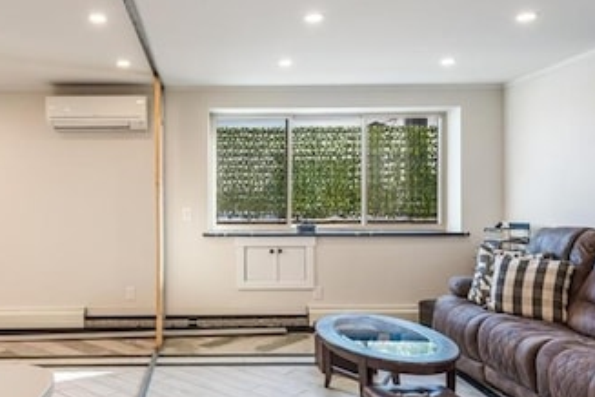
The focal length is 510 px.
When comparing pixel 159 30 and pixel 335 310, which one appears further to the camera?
pixel 335 310

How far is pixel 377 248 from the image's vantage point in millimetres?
5146

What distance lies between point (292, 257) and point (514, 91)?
2626 millimetres

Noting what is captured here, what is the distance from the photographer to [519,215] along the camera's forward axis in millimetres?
5046

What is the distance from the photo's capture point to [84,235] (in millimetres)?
4787

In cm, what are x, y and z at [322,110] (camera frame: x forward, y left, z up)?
(525, -22, 88)

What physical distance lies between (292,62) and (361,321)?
2148mm

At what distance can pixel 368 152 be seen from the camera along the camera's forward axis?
542 cm

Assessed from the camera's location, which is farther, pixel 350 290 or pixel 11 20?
pixel 350 290

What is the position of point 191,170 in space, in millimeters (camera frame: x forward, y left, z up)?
(4959, 1064, 271)

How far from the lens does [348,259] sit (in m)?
5.11

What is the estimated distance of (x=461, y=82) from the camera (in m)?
5.19

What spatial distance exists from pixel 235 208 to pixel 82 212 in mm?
1524

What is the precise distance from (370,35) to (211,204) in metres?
2.34

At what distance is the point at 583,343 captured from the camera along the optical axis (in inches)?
120

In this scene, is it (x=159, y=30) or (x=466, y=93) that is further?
(x=466, y=93)

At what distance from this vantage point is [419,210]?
5.44 meters

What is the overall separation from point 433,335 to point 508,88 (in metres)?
3.05

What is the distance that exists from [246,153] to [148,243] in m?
1.35

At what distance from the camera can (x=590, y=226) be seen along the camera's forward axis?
13.6 feet

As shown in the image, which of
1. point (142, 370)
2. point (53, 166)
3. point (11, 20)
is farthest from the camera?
point (53, 166)

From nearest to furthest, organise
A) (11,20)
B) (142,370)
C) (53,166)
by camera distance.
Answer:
(11,20)
(142,370)
(53,166)

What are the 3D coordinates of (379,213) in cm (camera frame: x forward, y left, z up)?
(539, -81, -17)
